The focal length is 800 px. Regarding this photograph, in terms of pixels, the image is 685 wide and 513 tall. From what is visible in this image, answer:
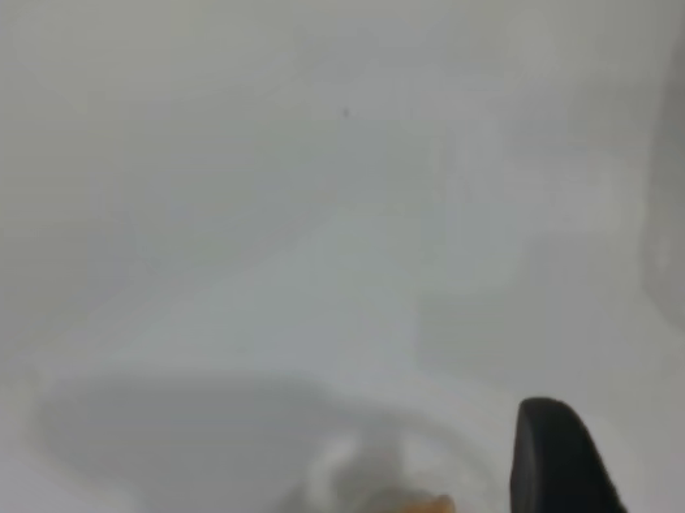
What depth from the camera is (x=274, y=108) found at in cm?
29.7

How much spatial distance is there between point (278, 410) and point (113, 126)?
0.116 meters

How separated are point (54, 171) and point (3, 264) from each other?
3.7 centimetres

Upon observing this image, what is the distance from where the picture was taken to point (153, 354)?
10.55 inches

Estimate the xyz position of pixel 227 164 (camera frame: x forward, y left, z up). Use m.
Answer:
(0.289, 0.042, 0.033)

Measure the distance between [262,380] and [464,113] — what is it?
128mm

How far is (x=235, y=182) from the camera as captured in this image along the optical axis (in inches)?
11.33

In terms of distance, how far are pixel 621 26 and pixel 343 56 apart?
116mm

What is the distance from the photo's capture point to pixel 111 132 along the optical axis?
28.6 centimetres

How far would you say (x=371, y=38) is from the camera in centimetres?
31.1

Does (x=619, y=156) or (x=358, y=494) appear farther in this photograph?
(x=619, y=156)

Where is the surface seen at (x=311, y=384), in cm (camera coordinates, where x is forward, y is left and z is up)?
(27.3, 1.1, -4.4)

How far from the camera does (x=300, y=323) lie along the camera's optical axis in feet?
0.912

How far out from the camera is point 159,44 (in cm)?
29.8

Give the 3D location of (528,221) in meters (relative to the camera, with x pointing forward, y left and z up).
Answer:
(0.300, -0.070, 0.013)

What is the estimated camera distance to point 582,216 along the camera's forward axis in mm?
303

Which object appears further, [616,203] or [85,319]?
[616,203]

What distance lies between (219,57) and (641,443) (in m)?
0.208

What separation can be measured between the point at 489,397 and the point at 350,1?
0.526ft

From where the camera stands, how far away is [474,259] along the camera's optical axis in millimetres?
293
